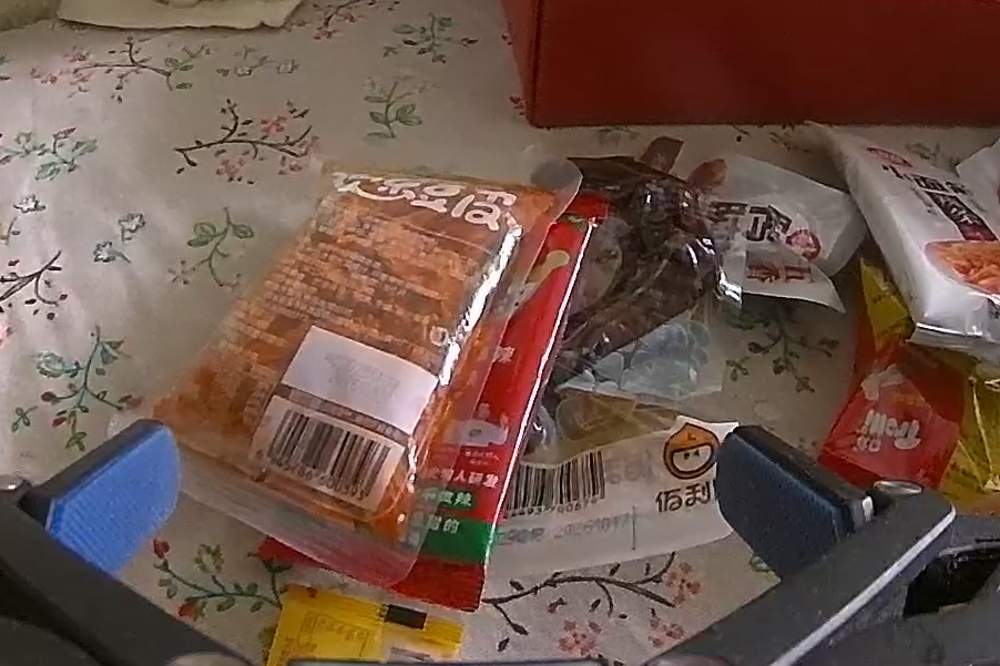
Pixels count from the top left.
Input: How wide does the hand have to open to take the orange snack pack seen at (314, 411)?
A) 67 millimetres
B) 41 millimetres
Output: A)
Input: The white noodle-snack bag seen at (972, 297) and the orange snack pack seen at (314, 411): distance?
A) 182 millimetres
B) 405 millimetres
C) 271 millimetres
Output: A)
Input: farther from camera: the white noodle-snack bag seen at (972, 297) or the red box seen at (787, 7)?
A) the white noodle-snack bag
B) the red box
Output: B)
